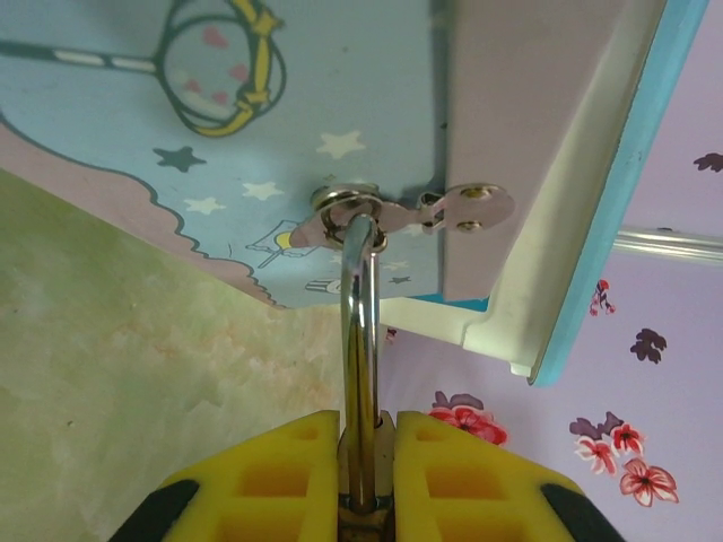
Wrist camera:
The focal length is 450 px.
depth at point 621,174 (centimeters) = 24.4
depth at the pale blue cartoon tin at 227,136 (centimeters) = 5.8
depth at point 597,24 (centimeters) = 4.2
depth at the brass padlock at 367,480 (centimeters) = 7.1
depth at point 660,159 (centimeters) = 62.9
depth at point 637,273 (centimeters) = 74.0
